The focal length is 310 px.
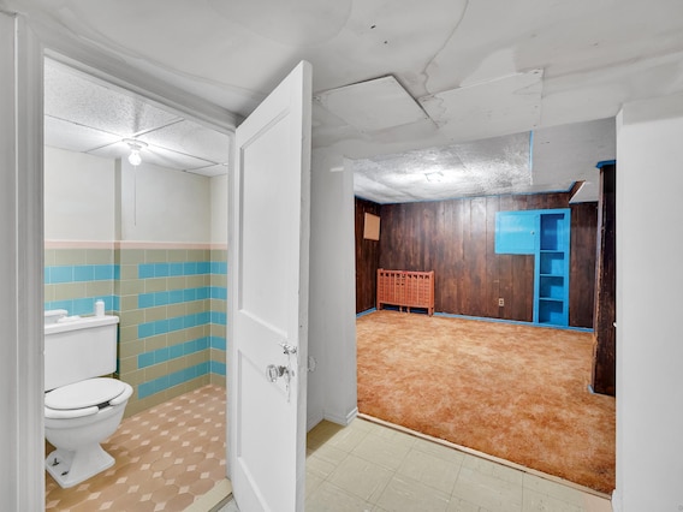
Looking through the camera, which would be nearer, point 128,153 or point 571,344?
point 128,153

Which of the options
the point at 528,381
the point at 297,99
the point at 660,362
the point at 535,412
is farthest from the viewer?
the point at 528,381

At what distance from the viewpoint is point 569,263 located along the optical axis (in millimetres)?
4156

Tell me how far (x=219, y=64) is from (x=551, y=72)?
1164 millimetres

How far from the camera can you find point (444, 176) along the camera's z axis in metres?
3.31

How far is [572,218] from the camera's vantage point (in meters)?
4.14

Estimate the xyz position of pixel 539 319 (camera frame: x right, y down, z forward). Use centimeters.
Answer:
(290, 92, 436)

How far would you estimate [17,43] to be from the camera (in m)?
0.90

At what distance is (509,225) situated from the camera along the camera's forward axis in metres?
4.48

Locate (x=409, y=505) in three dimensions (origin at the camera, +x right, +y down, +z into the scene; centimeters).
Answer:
(32, 117, 143)

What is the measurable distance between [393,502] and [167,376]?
197 cm

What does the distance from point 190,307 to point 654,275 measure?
9.76 feet

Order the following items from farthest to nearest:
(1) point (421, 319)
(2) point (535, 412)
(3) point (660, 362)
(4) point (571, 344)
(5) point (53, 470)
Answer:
(1) point (421, 319) > (4) point (571, 344) > (2) point (535, 412) > (5) point (53, 470) > (3) point (660, 362)

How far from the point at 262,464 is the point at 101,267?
190 cm

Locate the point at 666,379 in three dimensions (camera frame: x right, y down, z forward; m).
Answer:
(1.29, 0.49, 1.15)

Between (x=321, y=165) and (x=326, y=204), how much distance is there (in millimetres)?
259

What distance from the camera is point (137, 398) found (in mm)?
2362

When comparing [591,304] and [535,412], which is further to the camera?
[591,304]

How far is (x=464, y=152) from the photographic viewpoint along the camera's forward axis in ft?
8.12

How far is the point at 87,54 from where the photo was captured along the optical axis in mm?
1031

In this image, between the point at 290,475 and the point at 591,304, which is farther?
the point at 591,304

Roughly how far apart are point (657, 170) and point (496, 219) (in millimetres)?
3583

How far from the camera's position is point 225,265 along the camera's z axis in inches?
106
